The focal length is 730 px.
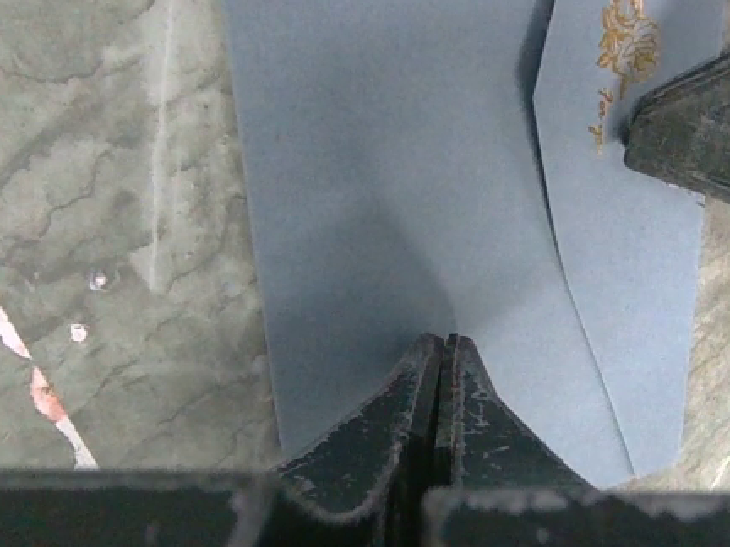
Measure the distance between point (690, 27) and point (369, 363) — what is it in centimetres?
10.1

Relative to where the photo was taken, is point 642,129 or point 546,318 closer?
point 642,129

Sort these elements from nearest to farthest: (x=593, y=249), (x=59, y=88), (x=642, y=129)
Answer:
(x=59, y=88) < (x=642, y=129) < (x=593, y=249)

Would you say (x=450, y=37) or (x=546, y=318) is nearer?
(x=450, y=37)

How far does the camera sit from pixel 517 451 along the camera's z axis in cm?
8.5

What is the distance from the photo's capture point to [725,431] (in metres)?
0.208

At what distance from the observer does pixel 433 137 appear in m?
0.137

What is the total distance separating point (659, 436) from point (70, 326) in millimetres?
150

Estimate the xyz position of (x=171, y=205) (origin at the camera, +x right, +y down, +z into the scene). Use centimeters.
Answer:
(-3.1, -1.1, 12.5)

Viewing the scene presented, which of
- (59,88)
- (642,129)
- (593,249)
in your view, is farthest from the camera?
(593,249)

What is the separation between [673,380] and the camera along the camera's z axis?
0.619 feet

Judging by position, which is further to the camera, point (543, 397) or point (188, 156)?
point (543, 397)

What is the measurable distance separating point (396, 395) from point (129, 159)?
56mm

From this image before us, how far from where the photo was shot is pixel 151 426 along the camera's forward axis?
137mm

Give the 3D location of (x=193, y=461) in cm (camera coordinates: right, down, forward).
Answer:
(-3.1, 3.5, 14.2)

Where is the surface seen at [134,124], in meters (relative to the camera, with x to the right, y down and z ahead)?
(-0.035, -0.023, 0.118)

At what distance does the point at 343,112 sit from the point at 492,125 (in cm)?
3.1

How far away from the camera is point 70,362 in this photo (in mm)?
128

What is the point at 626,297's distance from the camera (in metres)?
0.171

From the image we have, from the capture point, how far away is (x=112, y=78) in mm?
115

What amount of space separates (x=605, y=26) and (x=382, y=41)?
50mm

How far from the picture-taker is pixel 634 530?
0.031 m
